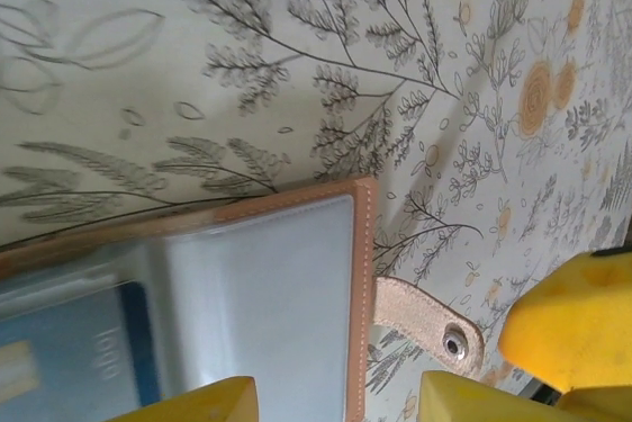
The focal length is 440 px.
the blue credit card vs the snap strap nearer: The blue credit card
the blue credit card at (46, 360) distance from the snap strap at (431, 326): 11.5 cm
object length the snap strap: 4.5 cm
